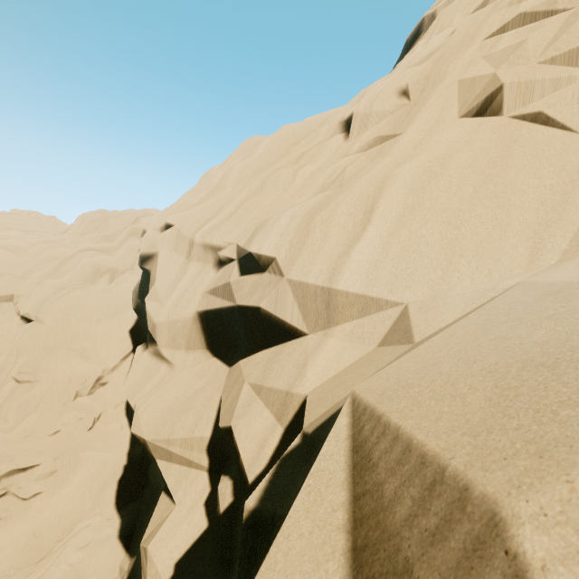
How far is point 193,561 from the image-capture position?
10.3 ft

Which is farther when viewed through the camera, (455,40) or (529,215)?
(455,40)

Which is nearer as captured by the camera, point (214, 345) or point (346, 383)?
point (346, 383)

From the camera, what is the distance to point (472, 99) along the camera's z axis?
4.07 metres

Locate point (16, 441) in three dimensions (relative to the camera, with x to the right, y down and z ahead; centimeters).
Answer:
(-1093, 611, 1160)

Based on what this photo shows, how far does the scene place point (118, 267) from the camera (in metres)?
16.2

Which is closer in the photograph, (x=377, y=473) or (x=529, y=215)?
(x=377, y=473)

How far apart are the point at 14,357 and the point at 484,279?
59.5 feet

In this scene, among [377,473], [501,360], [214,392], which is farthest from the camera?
[214,392]

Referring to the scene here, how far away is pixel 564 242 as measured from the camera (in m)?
2.40

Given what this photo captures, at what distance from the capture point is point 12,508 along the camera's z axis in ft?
36.8

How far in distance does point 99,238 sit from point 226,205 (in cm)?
1508

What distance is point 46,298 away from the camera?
1420 centimetres

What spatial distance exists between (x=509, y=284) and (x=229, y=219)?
198 inches

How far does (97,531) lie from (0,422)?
617cm

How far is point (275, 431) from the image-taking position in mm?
2828

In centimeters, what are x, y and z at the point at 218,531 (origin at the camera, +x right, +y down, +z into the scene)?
(-77, 262, 313)

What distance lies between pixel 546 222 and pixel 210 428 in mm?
4369

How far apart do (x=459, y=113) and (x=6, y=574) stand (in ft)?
61.0

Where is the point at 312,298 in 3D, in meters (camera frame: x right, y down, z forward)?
(0.26, 0.11, 3.32)

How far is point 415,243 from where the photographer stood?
2.95 m

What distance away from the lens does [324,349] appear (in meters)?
3.05

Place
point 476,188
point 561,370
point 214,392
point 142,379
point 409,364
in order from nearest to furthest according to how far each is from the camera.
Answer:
point 561,370, point 409,364, point 476,188, point 214,392, point 142,379
